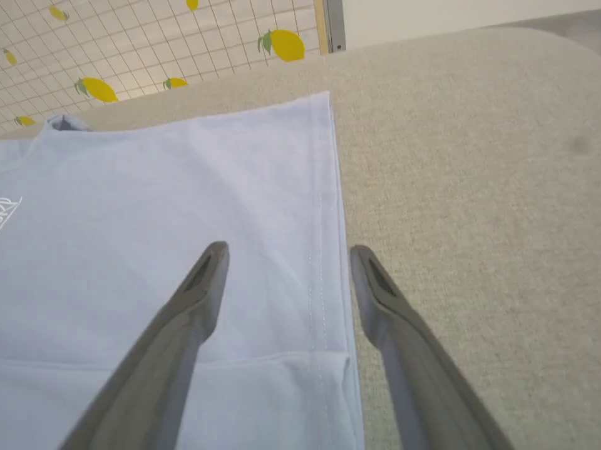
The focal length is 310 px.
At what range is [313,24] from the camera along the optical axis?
0.70m

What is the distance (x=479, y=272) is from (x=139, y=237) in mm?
212

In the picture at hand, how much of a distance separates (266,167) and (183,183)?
67mm

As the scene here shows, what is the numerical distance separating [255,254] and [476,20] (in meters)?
1.00

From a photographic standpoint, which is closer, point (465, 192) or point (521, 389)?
point (521, 389)

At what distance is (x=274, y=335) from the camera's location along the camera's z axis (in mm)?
160

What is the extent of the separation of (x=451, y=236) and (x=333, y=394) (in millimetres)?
106

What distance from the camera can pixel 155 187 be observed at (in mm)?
239

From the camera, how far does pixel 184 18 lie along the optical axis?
2.247 feet

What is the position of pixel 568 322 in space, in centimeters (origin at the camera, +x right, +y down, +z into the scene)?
(12.3, 4.5, 14.7)

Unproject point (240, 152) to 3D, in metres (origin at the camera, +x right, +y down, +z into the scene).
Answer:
(-0.049, -0.059, 0.247)

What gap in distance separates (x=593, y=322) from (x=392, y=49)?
0.980 ft

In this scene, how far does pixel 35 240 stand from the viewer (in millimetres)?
224

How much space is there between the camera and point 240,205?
8.36 inches

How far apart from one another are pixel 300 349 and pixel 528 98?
0.841ft

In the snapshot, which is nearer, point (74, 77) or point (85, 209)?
point (85, 209)

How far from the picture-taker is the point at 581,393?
13.1 cm

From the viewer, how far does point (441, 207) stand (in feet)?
0.63

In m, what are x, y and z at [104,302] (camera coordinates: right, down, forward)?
(-0.124, 0.050, 0.185)

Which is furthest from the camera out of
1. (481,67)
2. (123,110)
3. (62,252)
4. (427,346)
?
(123,110)

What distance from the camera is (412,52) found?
318 mm

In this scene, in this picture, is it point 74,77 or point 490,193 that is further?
point 74,77

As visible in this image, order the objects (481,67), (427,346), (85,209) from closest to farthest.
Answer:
(427,346), (85,209), (481,67)
